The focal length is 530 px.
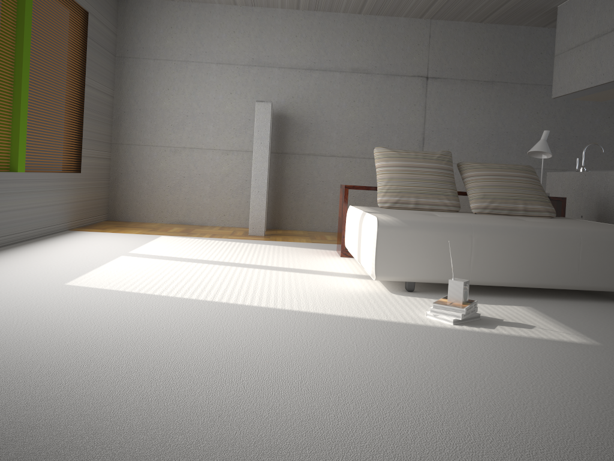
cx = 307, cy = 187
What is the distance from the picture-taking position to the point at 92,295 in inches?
124

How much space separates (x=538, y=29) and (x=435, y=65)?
5.30 ft

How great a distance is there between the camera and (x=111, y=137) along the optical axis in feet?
24.5

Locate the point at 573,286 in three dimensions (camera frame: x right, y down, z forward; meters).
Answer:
(1.88, 0.69, 3.73)

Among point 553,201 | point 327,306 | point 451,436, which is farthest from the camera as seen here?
point 553,201

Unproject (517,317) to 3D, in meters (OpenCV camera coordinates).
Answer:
(1.27, 0.78, 3.19)

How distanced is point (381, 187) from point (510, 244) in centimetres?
156

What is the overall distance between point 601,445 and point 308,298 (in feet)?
6.44

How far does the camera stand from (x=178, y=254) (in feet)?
15.8

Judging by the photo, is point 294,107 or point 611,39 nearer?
point 611,39

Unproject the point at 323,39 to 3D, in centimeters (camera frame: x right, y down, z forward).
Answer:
(24, -213, 758)

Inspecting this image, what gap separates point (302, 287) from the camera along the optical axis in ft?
12.1

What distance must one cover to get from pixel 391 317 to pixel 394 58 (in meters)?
5.36

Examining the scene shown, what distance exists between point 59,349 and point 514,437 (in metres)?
1.77

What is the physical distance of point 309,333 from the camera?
8.62ft

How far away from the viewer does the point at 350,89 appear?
762cm

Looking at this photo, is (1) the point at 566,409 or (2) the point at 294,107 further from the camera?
(2) the point at 294,107

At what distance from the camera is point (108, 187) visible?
7.44m

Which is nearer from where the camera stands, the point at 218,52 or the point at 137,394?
the point at 137,394

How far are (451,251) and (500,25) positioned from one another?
522cm

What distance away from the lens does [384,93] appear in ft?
25.1

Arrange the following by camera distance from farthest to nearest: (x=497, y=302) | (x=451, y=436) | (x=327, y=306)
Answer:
1. (x=497, y=302)
2. (x=327, y=306)
3. (x=451, y=436)

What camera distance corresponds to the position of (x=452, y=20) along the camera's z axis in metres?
7.62
